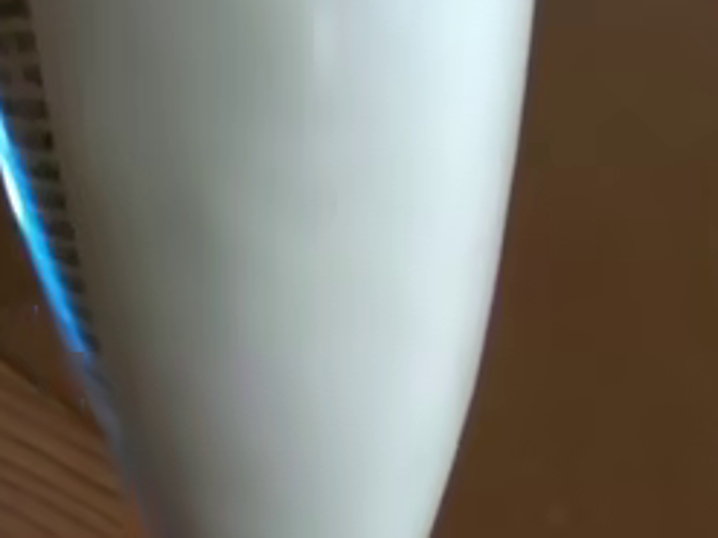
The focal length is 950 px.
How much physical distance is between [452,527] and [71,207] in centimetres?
33.1

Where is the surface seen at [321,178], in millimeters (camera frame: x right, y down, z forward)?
(-3, -6, 67)

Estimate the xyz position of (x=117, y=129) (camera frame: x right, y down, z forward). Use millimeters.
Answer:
(-17, -10, 66)

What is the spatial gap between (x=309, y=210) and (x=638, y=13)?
0.619ft

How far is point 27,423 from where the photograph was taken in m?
0.322

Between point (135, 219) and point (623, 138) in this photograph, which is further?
point (623, 138)

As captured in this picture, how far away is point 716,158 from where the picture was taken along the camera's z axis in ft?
0.842

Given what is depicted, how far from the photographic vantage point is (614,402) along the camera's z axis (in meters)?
0.321

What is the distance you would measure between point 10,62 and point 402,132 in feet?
0.096

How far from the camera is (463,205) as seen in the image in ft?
0.245

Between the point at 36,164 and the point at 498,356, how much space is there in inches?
10.00

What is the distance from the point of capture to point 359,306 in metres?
0.070

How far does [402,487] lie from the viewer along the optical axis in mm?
74

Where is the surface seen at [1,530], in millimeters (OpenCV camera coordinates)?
(-116, 85, 296)

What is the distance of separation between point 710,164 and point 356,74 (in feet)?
0.701

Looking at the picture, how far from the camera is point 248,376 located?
2.71 inches

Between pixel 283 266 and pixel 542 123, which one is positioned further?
pixel 542 123

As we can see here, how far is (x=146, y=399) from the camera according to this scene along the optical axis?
0.231 feet

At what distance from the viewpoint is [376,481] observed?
7.2 cm

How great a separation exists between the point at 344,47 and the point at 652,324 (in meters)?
0.251

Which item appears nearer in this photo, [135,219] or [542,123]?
[135,219]
